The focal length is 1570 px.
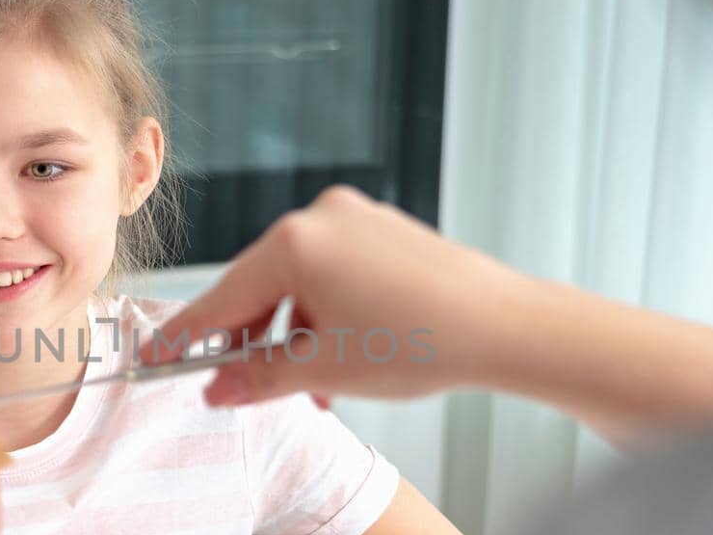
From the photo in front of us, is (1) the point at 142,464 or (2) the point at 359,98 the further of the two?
(2) the point at 359,98

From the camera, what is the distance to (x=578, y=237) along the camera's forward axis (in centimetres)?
221

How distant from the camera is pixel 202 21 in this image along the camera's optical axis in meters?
2.21

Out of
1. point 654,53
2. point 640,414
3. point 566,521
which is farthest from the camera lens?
point 654,53

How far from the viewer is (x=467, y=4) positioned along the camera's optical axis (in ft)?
7.74

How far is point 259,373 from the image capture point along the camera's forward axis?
31.1 inches

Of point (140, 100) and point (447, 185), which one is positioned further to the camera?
point (447, 185)

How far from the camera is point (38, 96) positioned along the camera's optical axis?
130 centimetres

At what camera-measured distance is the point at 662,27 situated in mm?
2043

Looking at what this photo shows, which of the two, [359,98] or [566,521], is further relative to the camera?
[359,98]

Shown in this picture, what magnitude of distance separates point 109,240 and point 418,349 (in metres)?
0.64

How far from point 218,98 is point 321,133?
182 millimetres

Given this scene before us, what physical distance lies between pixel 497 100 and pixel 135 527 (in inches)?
46.5

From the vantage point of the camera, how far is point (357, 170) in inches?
93.7

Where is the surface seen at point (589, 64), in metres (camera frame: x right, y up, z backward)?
(0.31, 0.28, -2.19)

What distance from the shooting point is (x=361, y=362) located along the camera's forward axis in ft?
2.52

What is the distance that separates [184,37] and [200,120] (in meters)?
0.12

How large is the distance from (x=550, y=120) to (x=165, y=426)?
1027 millimetres

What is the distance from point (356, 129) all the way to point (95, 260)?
1090mm

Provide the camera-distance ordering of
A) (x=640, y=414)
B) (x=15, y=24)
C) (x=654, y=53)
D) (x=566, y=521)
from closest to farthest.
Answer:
1. (x=566, y=521)
2. (x=640, y=414)
3. (x=15, y=24)
4. (x=654, y=53)

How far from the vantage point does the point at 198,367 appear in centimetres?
79

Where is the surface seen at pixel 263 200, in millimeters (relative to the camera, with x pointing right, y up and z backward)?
(-136, 99, -2301)

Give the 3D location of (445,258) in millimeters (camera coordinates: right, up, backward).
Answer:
(42, 4, -750)
